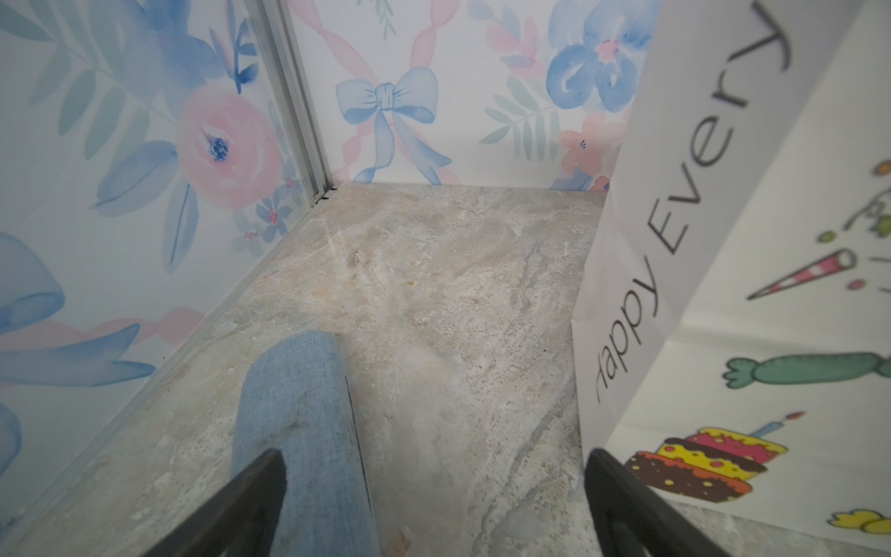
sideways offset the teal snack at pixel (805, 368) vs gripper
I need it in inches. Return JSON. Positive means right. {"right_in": 4.2}
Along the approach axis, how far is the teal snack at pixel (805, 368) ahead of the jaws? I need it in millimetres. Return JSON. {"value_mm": 9}
